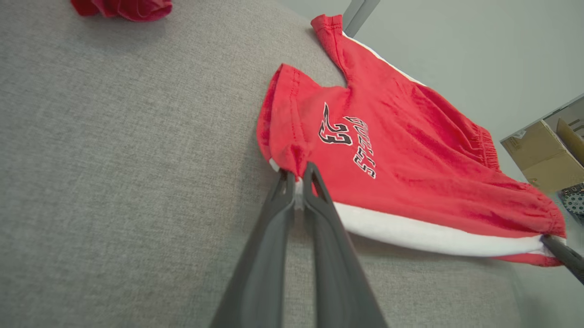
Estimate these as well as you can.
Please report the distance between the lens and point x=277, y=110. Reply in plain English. The range from the camera to point x=277, y=110 is 0.156 m.
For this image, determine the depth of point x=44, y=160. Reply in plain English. Seen from the camera, point x=44, y=160 lies at a depth of 0.092 m.
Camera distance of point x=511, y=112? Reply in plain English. Point x=511, y=112 has a depth from the camera of 0.820 m.
